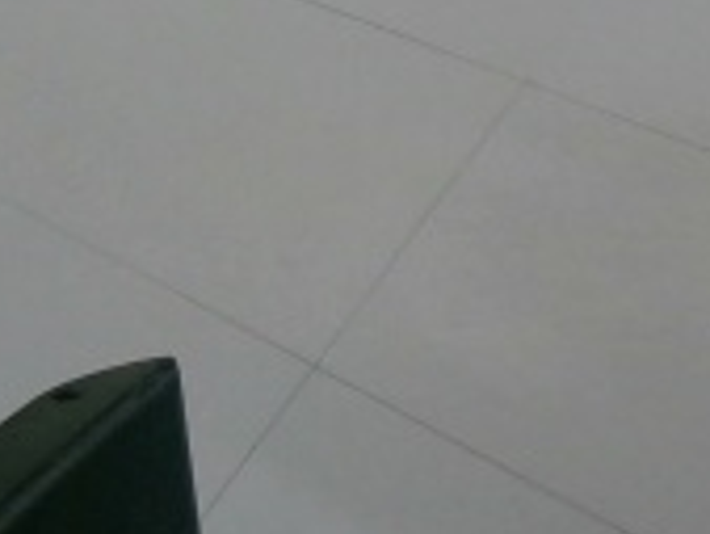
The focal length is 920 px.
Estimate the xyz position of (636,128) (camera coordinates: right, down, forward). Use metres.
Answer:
(0.070, -0.035, 0.223)

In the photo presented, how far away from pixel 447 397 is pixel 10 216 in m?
0.13

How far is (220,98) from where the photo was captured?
264mm

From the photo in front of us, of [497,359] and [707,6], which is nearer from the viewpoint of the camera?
[497,359]

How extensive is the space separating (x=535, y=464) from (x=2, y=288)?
142mm

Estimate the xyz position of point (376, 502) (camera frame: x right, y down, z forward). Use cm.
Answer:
(0.5, 4.9, 19.1)

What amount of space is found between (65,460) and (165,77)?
210 mm

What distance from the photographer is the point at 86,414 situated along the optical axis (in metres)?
0.08

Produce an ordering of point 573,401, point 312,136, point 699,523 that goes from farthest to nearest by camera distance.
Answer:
point 312,136 → point 573,401 → point 699,523

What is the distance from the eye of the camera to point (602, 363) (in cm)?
19.3

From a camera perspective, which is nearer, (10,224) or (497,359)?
(497,359)

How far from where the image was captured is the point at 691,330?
0.627 feet

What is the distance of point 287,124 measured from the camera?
0.830ft

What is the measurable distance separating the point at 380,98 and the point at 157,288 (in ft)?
0.24

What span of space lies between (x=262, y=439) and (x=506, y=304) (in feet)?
0.20

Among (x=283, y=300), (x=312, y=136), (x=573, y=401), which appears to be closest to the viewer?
(x=573, y=401)

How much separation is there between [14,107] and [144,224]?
0.06m

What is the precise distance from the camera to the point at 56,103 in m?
0.28

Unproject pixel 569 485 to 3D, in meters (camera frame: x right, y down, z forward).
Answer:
(0.044, 0.045, 0.181)

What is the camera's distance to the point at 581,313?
0.20m

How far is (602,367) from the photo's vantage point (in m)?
0.19

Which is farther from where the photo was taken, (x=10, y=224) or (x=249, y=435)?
(x=10, y=224)

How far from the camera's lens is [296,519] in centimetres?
19.4
